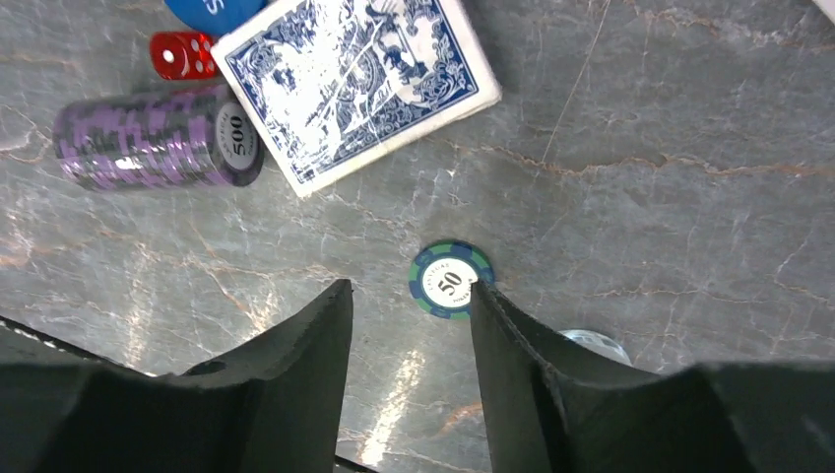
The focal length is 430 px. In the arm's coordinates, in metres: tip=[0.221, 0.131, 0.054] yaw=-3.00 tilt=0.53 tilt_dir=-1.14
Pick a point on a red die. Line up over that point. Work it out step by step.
Red die: pixel (181, 56)
Spot straight below the gripper: (430, 235)
Offset right in the image ≈ -0.095 m
Offset up in the image ≈ 0.076 m
Image right, in the arm's axes = (cos(yaw), sin(yaw)) = (cos(-3.00), sin(-3.00)) = (-0.990, -0.141)
Image up, in the arm's axes = (-sin(yaw), cos(yaw)) = (0.141, -0.990)
Move = offset right * image right + offset up * image up = -0.095 * (-0.990, -0.141) + 0.076 * (0.141, -0.990) = (0.105, -0.062) m
Target = tip + move = (0.221, 0.131) + (0.105, -0.062) = (0.326, 0.069) m
Distance to move = sqrt(0.105^2 + (-0.062)^2) = 0.122 m
Lined up already (within 0.02 m)? 0.122 >= 0.02, so no
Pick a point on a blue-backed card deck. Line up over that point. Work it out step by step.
Blue-backed card deck: pixel (354, 73)
Spot straight below the gripper: (430, 235)
Offset right in the image ≈ -0.025 m
Offset up in the image ≈ 0.069 m
Image right, in the arm's axes = (cos(yaw), sin(yaw)) = (cos(-3.00), sin(-3.00)) = (-0.990, -0.141)
Image up, in the arm's axes = (-sin(yaw), cos(yaw)) = (0.141, -0.990)
Move = offset right * image right + offset up * image up = -0.025 * (-0.990, -0.141) + 0.069 * (0.141, -0.990) = (0.034, -0.065) m
Target = tip + move = (0.221, 0.131) + (0.034, -0.065) = (0.255, 0.066) m
Distance to move = sqrt(0.034^2 + (-0.065)^2) = 0.073 m
Lined up already (within 0.02 m)? 0.073 >= 0.02, so no
